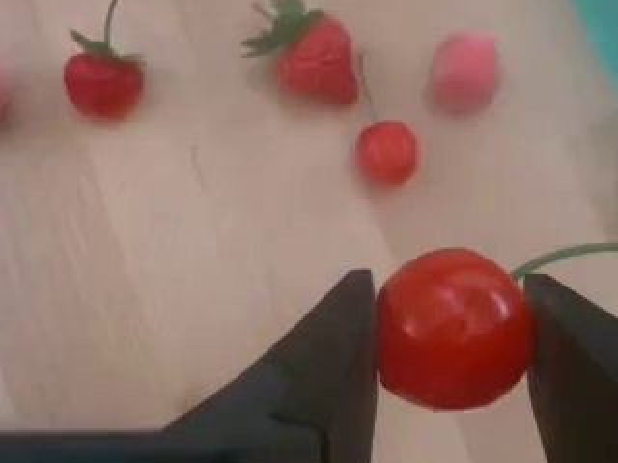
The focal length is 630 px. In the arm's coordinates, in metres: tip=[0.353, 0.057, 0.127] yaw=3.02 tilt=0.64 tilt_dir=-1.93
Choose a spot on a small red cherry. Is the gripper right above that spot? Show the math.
Small red cherry: at (452, 326)
Spot straight below the gripper: (461, 309)
Offset right in the picture ≈ -0.006 m
Offset up in the picture ≈ -0.004 m
Picture right, in the arm's axes = (cos(yaw), sin(yaw)) = (cos(3.02), sin(3.02)) = (-0.993, 0.121)
Picture up, in the arm's axes = (-sin(yaw), cos(yaw)) = (-0.121, -0.993)
Move = offset right · picture right + offset up · picture up = -0.006 · (-0.993, 0.121) + (-0.004) · (-0.121, -0.993) = (0.006, 0.003) m
Target = tip + move = (0.353, 0.057) + (0.006, 0.003) = (0.359, 0.060) m
Length of the move = √(0.006² + 0.003²) = 0.007 m
Lined up (within 0.02 m)? 0.007 < 0.02, so yes
